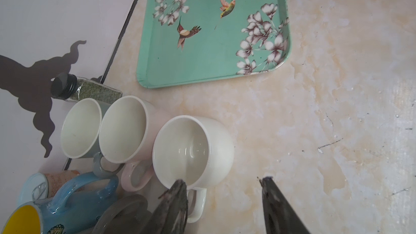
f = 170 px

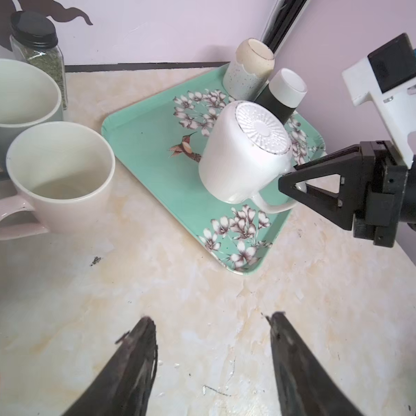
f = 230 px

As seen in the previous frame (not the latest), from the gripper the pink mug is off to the left.
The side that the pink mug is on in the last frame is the left.
